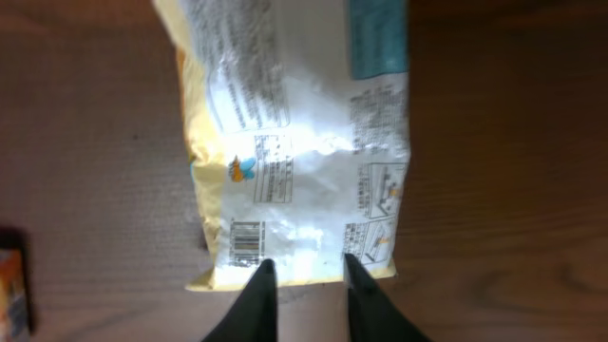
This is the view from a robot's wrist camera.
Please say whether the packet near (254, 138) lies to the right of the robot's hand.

no

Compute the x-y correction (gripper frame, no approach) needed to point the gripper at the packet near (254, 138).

left: 2.2 centimeters; up: 2.5 centimeters

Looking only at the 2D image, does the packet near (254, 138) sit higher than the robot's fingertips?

yes

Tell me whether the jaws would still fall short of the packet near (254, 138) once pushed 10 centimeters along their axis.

no

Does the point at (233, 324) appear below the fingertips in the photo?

yes

